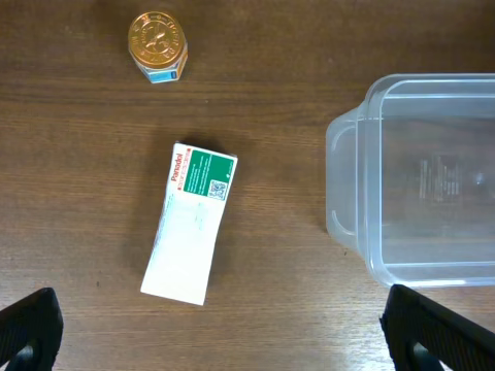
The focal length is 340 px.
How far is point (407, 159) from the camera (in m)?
0.307
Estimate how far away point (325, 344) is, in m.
0.304
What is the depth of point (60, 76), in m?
0.282
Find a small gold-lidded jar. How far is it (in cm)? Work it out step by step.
Location: (157, 39)
Edges: (129, 50), (186, 43)
Apparent size = sqrt((186 - 129)^2 + (50 - 43)^2) = 57 px
Actual size: about 4.1 cm
Depth = focal length * actual size / apparent size = 340 * 4.1 / 57 = 24.5 cm
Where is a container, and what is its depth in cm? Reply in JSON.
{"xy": [441, 148], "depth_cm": 31.0}
